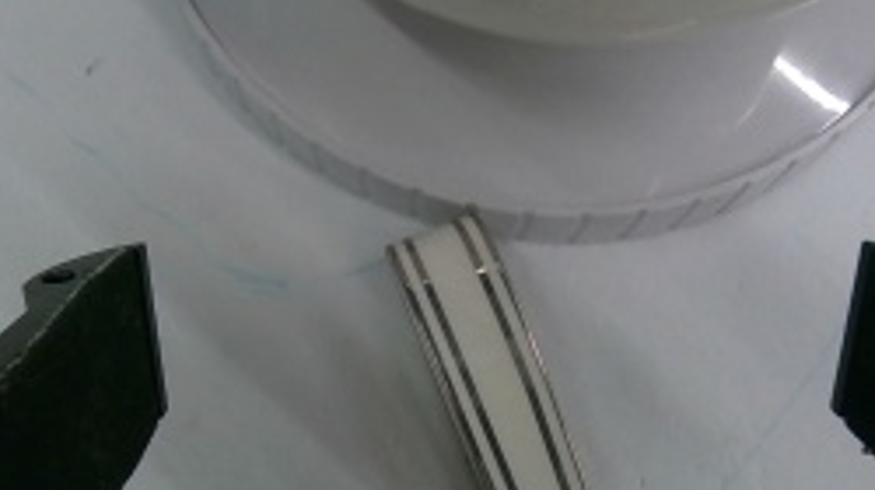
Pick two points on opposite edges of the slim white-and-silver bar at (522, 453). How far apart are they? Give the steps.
Actual size ≈ 1.5 cm
Opposite edges: (480, 471), (565, 437)
Size in the image = √((565 − 480)² + (471 − 437)²) = 92 px
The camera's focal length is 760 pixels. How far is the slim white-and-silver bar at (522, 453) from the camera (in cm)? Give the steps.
Distance = focal length × actual size ÷ size in the image = 760 × 1.5 ÷ 92 = 12.4 cm
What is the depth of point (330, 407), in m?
0.141
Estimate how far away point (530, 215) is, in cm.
13.9
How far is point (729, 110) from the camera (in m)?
0.143
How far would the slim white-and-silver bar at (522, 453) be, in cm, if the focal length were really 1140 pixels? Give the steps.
Distance = focal length × actual size ÷ size in the image = 1140 × 1.5 ÷ 92 = 18.6 cm
